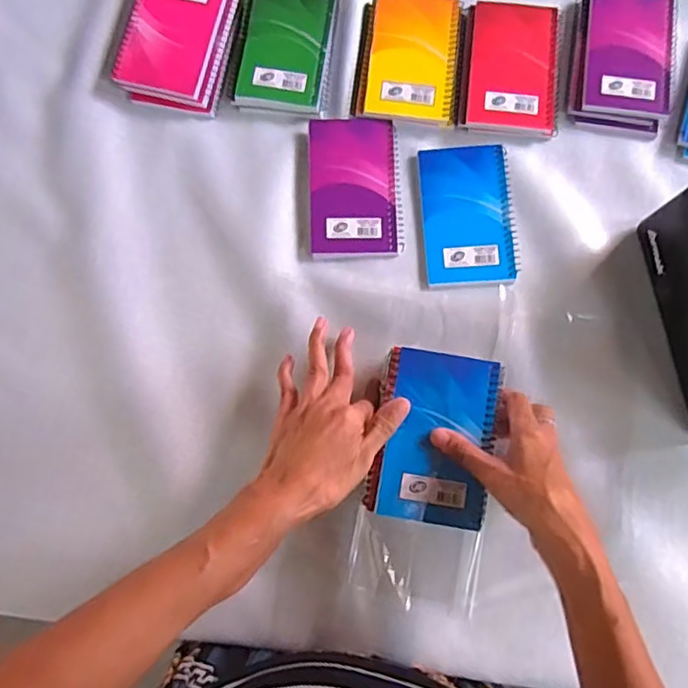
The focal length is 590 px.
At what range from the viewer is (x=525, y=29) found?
0.554 m

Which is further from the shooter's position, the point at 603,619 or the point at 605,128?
the point at 605,128

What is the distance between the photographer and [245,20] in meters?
0.566

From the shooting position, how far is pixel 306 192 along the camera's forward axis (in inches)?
21.47

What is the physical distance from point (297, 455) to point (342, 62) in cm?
38.5

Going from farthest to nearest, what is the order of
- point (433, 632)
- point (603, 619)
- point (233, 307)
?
point (233, 307)
point (433, 632)
point (603, 619)

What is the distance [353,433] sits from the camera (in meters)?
0.431

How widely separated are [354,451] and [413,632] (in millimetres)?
174

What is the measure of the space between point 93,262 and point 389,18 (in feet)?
1.202

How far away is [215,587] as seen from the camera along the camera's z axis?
375 mm

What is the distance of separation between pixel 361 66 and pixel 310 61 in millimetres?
50

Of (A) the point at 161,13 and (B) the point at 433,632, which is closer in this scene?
(B) the point at 433,632

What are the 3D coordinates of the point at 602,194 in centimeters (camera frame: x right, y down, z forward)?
(24.7, -14.3, 54.8)

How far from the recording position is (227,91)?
22.23 inches

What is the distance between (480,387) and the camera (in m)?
0.465

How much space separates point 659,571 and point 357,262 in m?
0.369

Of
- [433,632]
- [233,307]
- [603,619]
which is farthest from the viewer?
[233,307]

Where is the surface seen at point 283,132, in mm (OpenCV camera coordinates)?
(-58, -205, 559)

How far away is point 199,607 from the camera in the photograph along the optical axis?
0.371 meters

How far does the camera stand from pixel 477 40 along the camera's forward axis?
556 millimetres

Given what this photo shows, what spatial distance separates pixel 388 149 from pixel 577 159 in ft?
0.600

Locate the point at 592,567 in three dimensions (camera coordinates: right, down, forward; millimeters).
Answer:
(151, 135, 356)
